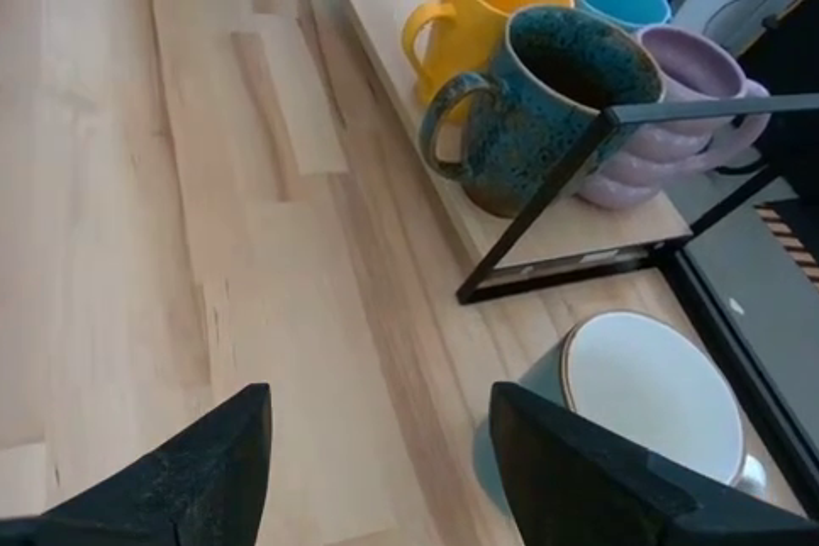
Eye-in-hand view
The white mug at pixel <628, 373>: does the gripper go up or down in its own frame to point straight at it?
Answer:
down
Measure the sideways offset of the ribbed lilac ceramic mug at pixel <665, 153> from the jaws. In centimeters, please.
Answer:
21.3 to the right
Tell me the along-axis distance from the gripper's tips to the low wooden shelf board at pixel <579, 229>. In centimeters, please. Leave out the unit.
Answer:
30.8
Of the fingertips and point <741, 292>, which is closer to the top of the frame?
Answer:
point <741, 292>
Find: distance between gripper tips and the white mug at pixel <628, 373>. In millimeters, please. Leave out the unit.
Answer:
202
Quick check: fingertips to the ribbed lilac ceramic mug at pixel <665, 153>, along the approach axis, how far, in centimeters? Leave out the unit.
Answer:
28.8
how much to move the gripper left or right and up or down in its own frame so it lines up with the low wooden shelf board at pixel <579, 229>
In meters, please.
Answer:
0.171 to the right, 0.033 down
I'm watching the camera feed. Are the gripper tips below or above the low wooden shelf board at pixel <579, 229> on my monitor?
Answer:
below
